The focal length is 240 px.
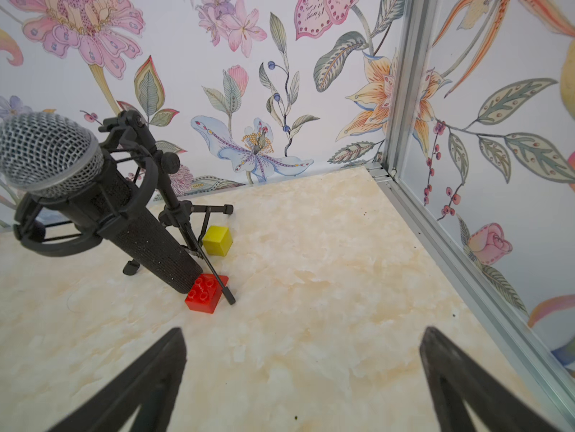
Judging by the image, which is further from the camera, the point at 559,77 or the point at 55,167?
the point at 559,77

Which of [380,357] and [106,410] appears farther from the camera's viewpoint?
[380,357]

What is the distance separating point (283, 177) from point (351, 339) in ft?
1.144

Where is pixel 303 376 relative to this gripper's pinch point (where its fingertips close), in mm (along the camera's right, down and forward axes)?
(10, 101, 148)

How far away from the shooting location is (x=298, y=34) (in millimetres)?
377

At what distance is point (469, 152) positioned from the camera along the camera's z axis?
34.1 centimetres

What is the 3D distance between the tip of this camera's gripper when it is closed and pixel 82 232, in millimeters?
181

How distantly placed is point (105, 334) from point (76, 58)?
14.18 inches

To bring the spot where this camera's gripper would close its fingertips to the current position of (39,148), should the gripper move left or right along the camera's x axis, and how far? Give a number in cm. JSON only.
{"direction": "left", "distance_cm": 15.1}

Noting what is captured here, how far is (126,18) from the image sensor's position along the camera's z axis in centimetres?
34.2

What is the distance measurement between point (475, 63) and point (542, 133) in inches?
5.10

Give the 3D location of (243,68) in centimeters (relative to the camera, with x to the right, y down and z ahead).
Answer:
(-7.2, -22.7, 39.6)

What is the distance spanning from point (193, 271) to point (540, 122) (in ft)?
1.404

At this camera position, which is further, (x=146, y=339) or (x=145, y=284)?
(x=145, y=284)

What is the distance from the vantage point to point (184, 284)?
1.014 ft

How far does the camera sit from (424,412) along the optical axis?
0.694 feet

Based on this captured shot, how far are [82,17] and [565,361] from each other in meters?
0.717

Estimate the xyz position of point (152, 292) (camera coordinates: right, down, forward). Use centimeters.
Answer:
(-17.8, 9.4, 33.6)

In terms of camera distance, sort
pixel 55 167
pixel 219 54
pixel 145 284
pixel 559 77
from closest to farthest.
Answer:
pixel 55 167 → pixel 559 77 → pixel 145 284 → pixel 219 54

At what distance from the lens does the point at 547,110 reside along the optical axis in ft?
0.767

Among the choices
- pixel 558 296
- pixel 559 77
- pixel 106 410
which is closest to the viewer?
pixel 106 410

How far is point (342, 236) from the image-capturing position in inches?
14.55

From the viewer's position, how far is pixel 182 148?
46.3 cm

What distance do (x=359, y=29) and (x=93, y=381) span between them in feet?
1.837

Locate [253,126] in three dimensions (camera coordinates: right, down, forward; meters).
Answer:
(-0.063, -0.158, 0.454)

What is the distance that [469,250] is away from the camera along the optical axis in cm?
36.8

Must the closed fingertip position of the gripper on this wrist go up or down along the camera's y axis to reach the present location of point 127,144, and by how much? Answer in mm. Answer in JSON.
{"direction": "up", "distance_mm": 105}
